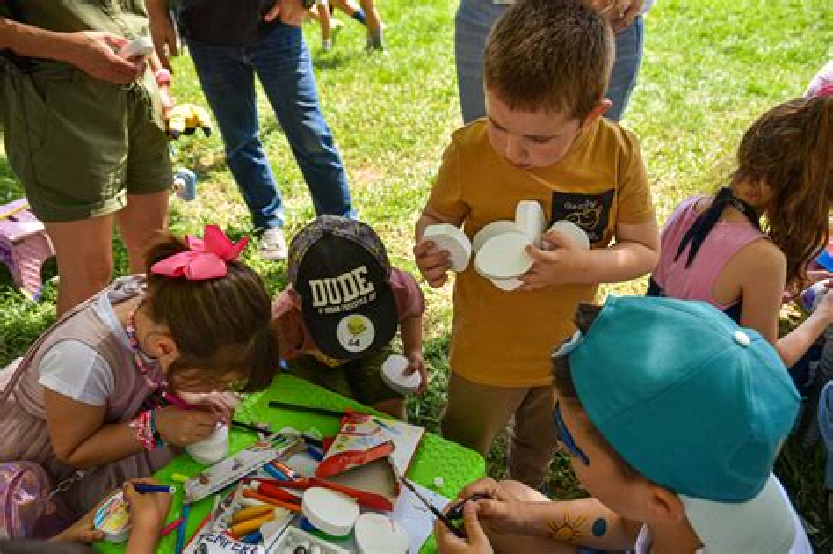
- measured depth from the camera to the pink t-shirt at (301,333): 184.4 cm
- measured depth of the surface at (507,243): 164.1 cm
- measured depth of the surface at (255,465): 160.0 cm
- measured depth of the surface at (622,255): 169.4 cm
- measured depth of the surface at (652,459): 131.3 cm
